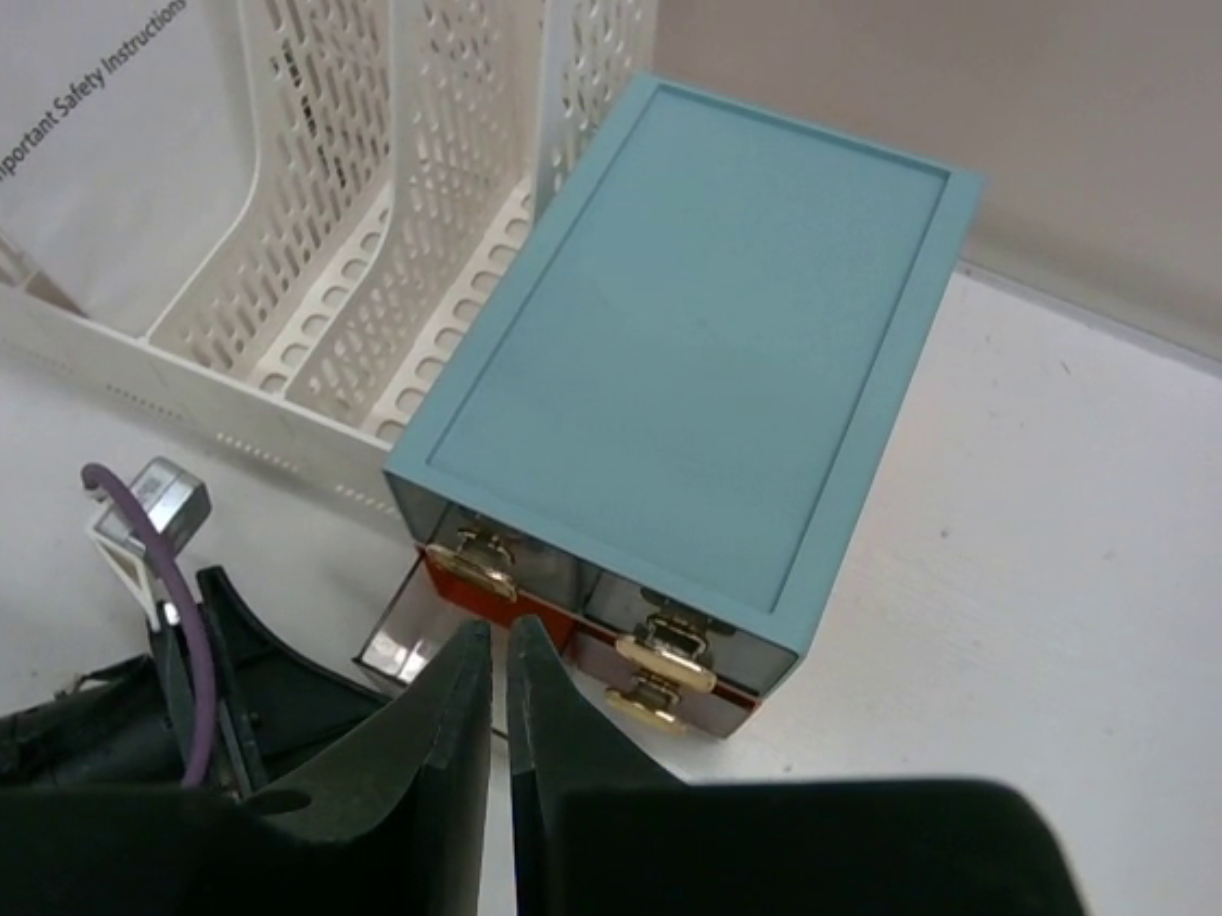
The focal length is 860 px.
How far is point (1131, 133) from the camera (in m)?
0.430
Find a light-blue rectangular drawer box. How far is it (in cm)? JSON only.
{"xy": [702, 346], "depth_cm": 32.9}
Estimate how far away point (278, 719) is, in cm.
32.2
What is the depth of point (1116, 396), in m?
0.477
